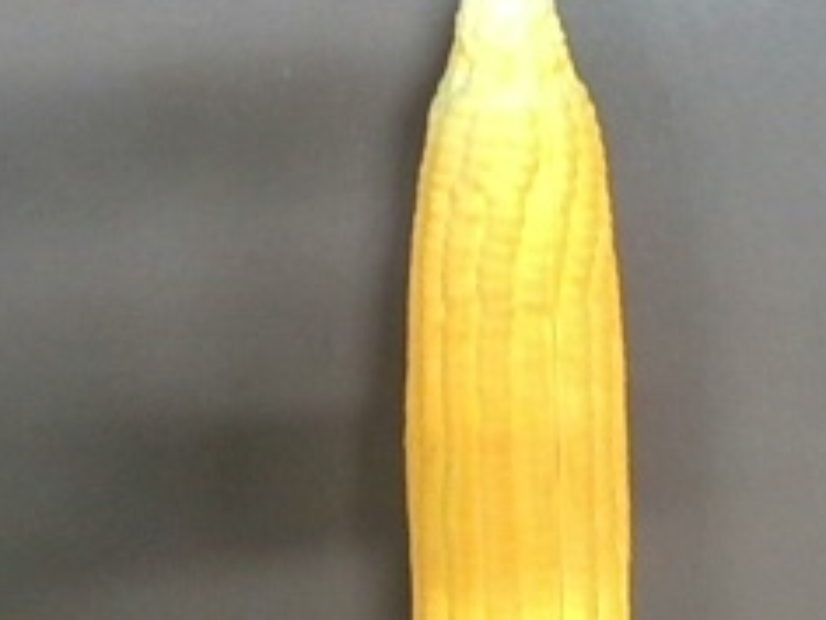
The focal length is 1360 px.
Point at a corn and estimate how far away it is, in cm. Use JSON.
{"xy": [519, 467], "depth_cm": 27.1}
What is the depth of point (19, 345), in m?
0.314
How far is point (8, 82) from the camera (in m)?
0.304
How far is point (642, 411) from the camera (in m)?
0.314
